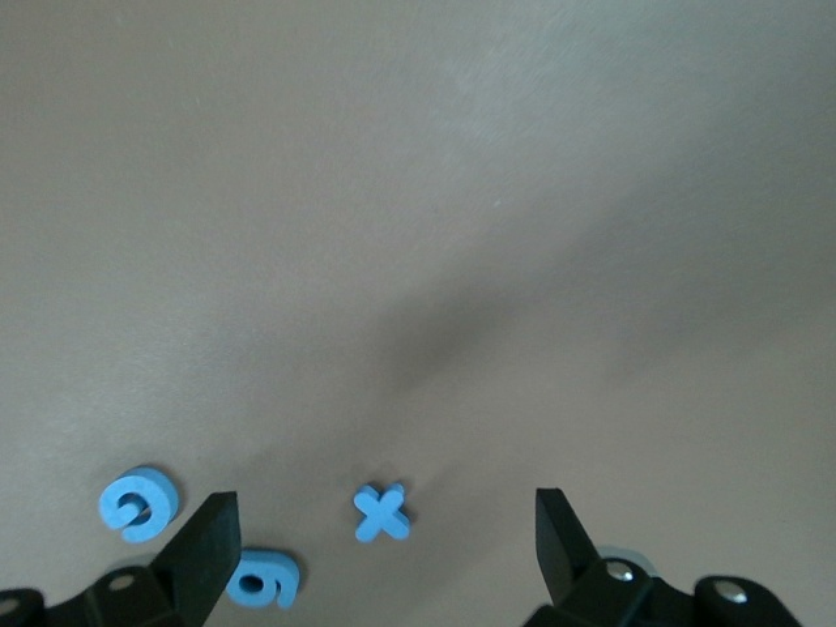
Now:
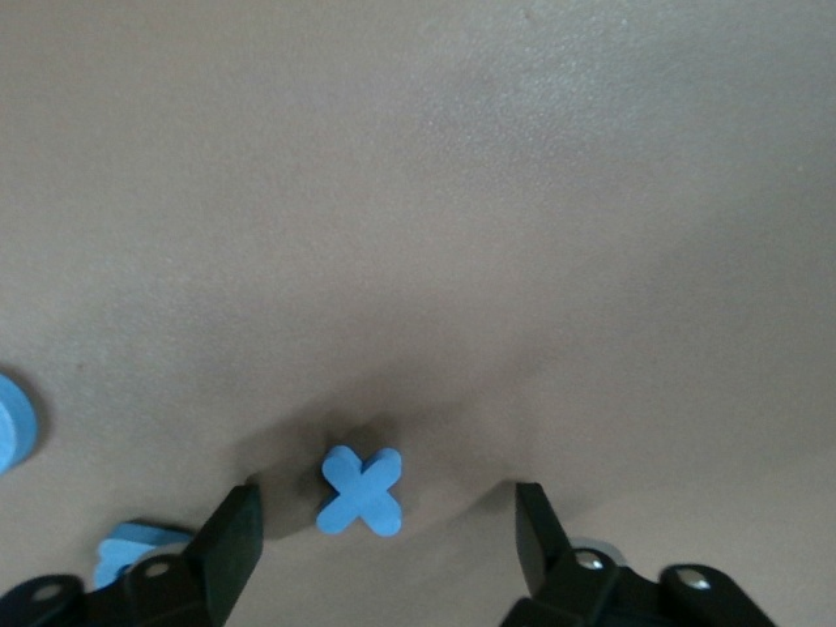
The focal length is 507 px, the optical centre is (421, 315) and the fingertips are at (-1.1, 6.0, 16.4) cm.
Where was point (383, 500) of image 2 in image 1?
[395, 516]
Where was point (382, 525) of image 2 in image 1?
[397, 532]
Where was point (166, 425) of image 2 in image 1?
[256, 487]
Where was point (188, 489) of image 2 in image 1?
[275, 525]
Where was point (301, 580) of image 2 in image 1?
[351, 574]
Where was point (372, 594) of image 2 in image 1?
[399, 578]
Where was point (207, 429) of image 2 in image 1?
[281, 486]
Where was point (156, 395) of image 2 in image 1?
[246, 469]
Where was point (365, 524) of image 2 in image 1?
[386, 533]
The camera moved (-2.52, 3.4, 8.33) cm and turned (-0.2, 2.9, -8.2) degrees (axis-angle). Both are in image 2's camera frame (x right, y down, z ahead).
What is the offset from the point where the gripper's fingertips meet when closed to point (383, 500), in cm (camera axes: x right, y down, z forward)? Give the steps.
In image 1: (395, 516)
Lens distortion: small
Corrected for the turn = (395, 516) rotated by (0.2, -2.9, 8.2) degrees = (341, 507)
Shift in x = 341 - 383 = -42 px
Pixels from centre = 341 - 421 = -80 px
Depth = (focal length * move right - pixels from centre * move ahead) / shift = (507 * (-2.52) - (-80) * 8.33) / (-42) = (-1277.64 - (-666.4)) / (-42) = -611.24 / (-42) = 14.6 cm
Right of the camera = (x - centre x) * depth / focal length = (383 - 421) * 14.6 / 507 = -1.1 cm
Down from the camera = (y - centre y) * depth / focal length = (500 - 315) * 14.6 / 507 = 5.3 cm
From the fingertips = (right, down, depth) - fingertips = (-1.1, 5.3, 14.6) - (-1.1, 6.0, 16.4) = (0.0, -0.7, -1.8) cm
Between the fingers? yes
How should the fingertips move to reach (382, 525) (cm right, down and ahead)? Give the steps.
In image 1: (397, 532)
Lens distortion: small
Corrected for the turn = (397, 532) rotated by (0.2, -2.9, 8.2) degrees = (341, 524)
Shift in x = 341 - 382 = -41 px
Pixels from centre = 341 - 421 = -80 px
Depth = (focal length * move right - pixels from centre * move ahead) / shift = (507 * (-2.52) - (-80) * 8.33) / (-41) = (-1277.64 - (-666.4)) / (-41) = -611.24 / (-41) = 14.9 cm
Right of the camera = (x - centre x) * depth / focal length = (382 - 421) * 14.9 / 507 = -1.1 cm
Down from the camera = (y - centre y) * depth / focal length = (525 - 315) * 14.9 / 507 = 6.2 cm
From the fingertips = (right, down, depth) - fingertips = (-1.1, 6.2, 14.9) - (-1.1, 6.0, 16.4) = (0.0, 0.2, -1.5) cm
Between the fingers? yes
